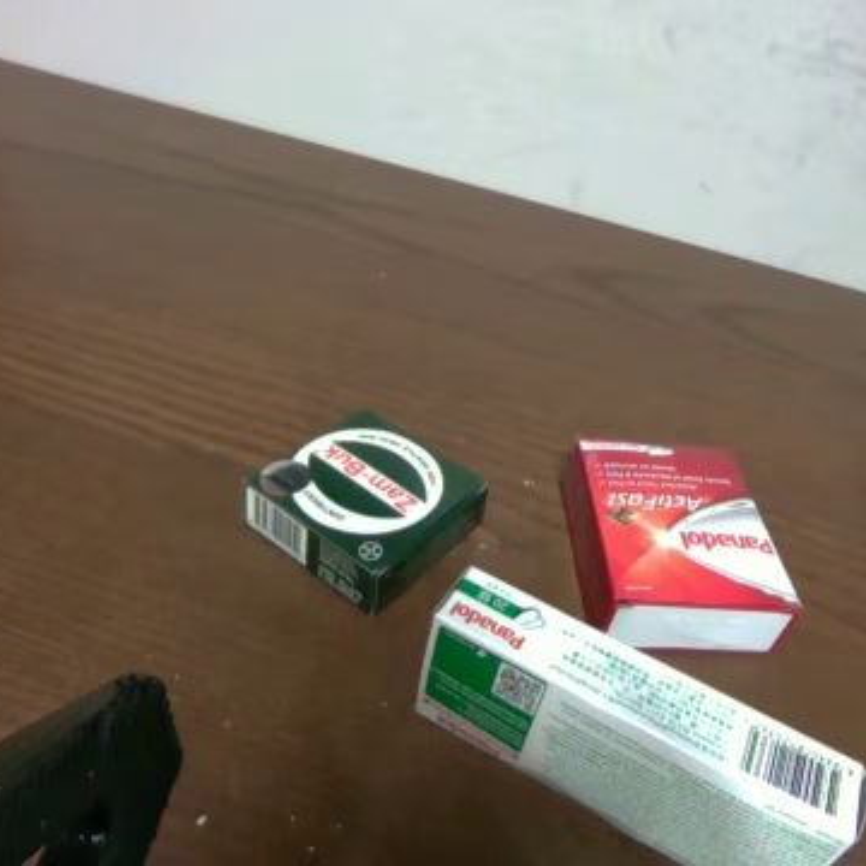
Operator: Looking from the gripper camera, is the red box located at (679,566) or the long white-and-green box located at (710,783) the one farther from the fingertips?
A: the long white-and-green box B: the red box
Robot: B
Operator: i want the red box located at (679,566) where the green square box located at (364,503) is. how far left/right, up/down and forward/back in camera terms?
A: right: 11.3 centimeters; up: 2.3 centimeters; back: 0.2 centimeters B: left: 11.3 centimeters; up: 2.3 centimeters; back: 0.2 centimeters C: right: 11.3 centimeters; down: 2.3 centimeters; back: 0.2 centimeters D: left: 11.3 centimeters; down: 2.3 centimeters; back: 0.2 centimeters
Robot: B
